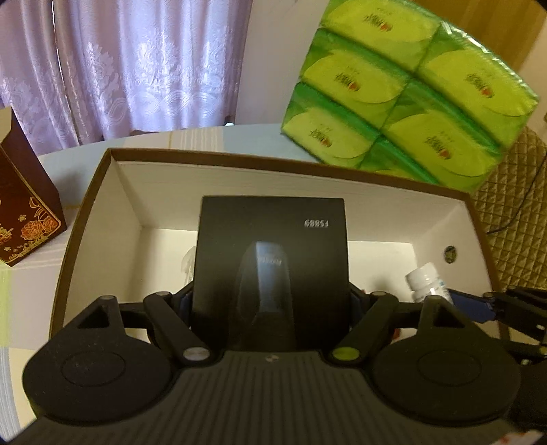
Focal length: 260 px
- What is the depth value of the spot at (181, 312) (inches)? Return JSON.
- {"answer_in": 4.2}
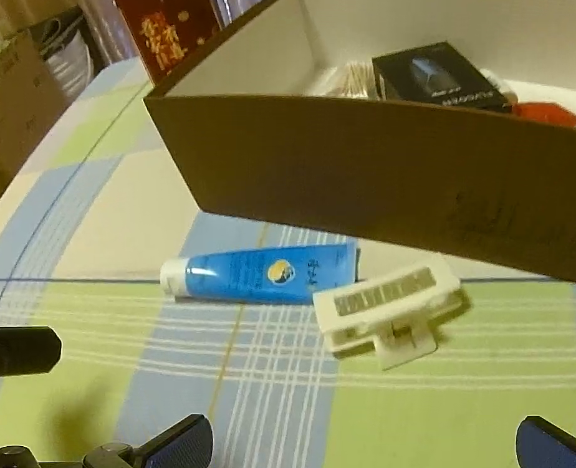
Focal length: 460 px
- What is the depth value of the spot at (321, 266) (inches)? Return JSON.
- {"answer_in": 12.5}
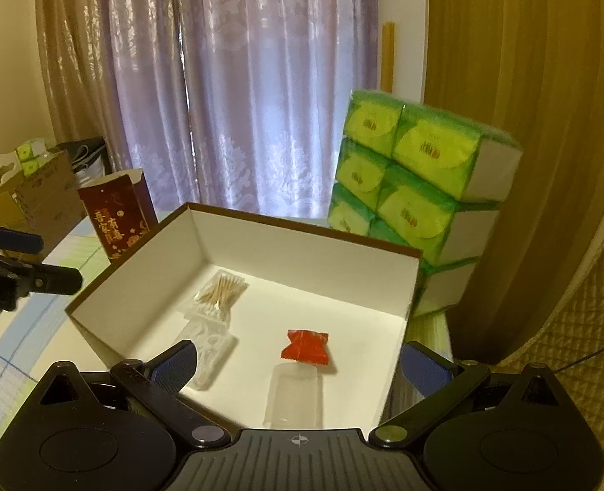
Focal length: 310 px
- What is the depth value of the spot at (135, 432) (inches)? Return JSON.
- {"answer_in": 1.9}
